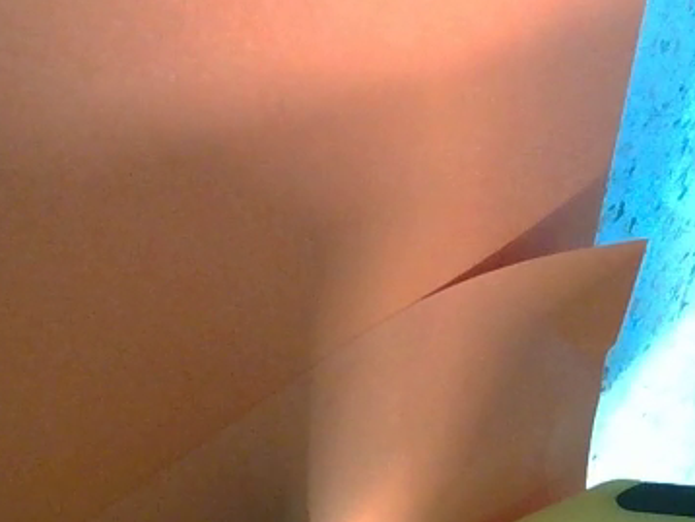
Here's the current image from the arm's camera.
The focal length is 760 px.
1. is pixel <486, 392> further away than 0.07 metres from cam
yes
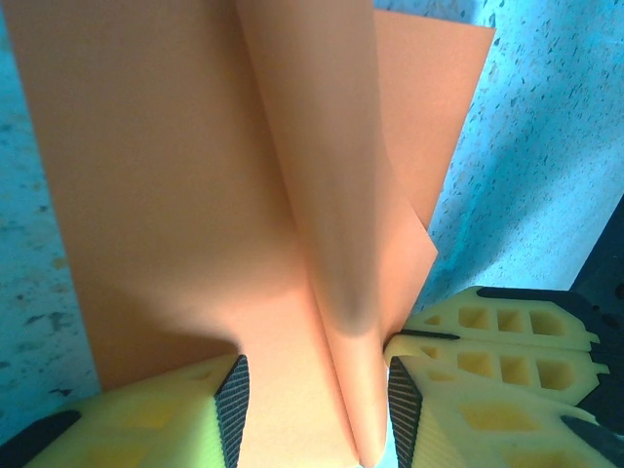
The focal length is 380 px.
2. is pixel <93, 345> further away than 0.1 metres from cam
no
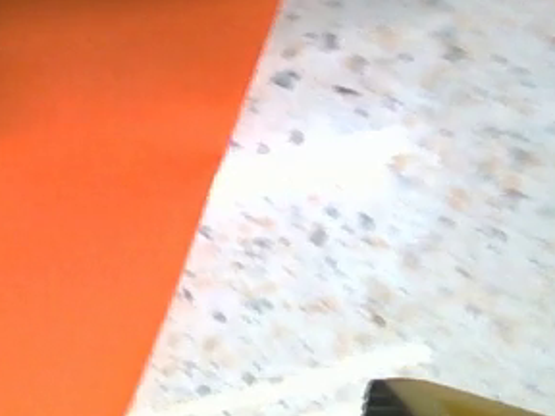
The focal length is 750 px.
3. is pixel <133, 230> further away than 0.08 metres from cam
yes
